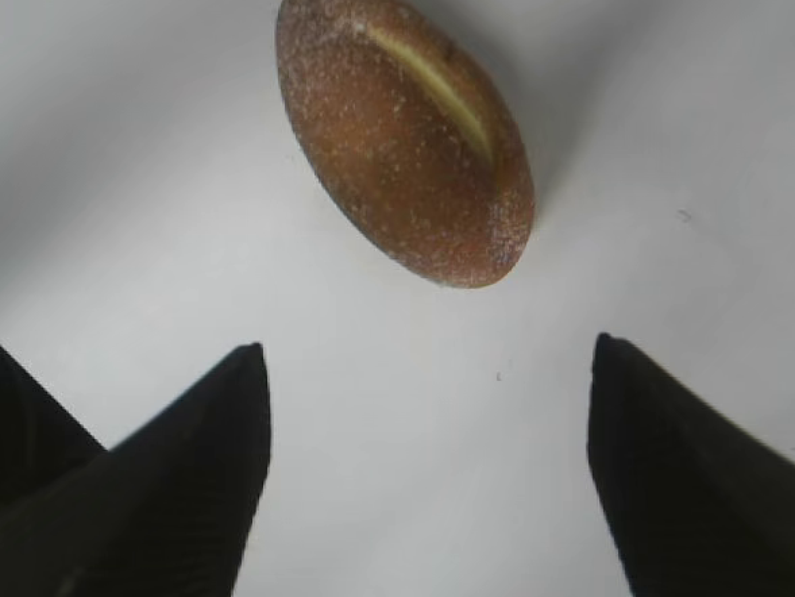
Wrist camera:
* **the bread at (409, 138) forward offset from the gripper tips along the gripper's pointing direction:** 0.09 meters
